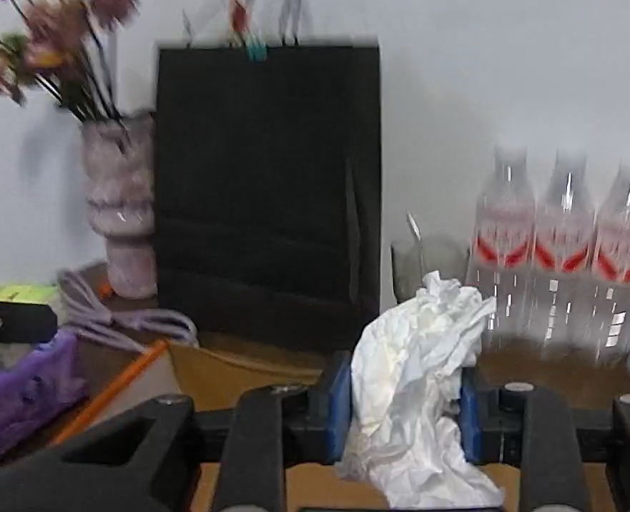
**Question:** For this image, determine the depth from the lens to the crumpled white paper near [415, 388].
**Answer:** 11.2 cm

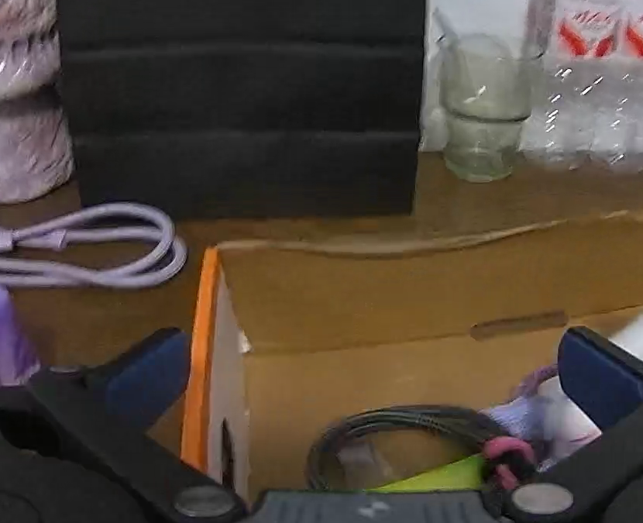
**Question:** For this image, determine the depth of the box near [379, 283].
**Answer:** 29.0 cm

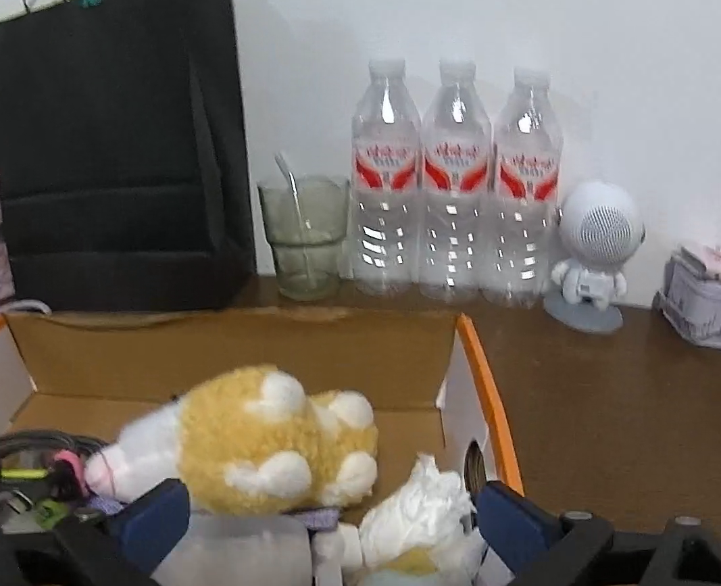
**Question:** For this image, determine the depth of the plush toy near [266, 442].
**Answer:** 17.7 cm

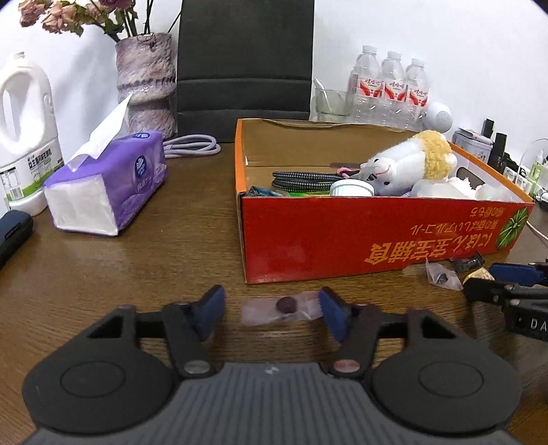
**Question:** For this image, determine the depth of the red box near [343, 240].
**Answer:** 16.1 cm

